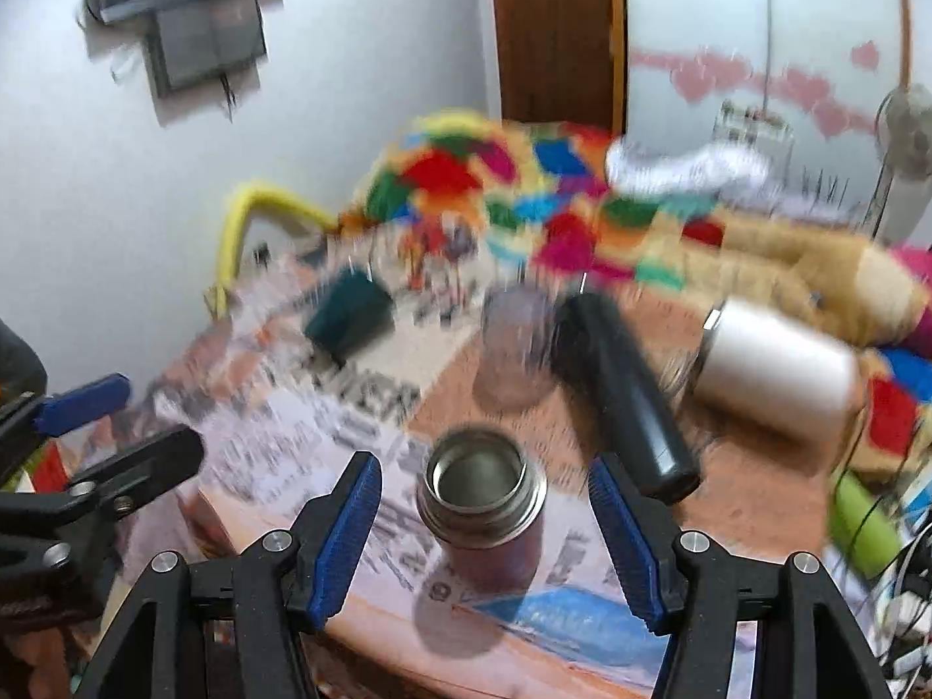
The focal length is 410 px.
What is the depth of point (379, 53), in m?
1.479
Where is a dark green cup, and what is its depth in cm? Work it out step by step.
Position in the image: (348, 316)
Opposite edges: (312, 345), (383, 285)
Size in pixels = √((383 - 312)² + (345 - 285)²) = 93 px
Real size ≈ 9.3 cm
Depth = focal length · real size / size in pixels = 410 · 9.3 / 93 = 41.0 cm
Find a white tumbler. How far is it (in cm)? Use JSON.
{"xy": [780, 366], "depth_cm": 24.4}
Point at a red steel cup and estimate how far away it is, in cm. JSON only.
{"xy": [484, 507], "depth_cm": 15.6}
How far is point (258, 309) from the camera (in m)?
0.580
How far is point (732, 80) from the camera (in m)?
1.311
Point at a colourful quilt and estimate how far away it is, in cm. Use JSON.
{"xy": [527, 202], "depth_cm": 83.3}
